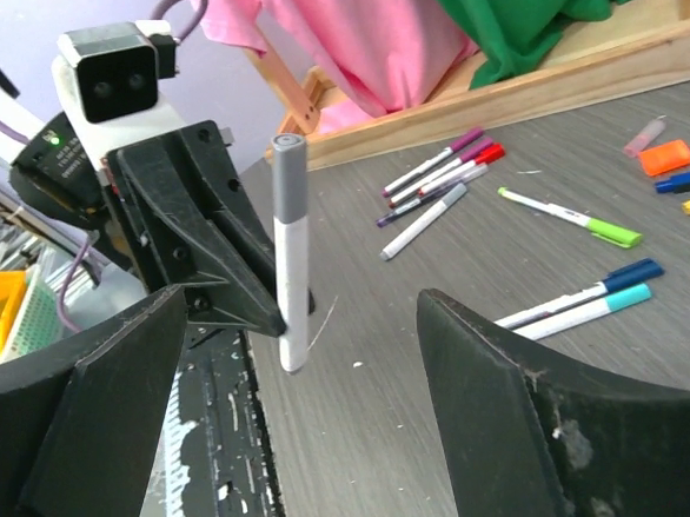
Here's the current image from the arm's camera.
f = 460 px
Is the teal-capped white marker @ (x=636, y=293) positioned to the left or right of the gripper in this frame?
right
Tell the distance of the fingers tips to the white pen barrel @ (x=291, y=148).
48 millimeters
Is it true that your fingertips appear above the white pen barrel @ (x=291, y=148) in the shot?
no
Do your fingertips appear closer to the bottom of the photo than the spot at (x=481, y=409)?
no
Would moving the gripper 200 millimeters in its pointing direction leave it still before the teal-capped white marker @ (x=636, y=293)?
no
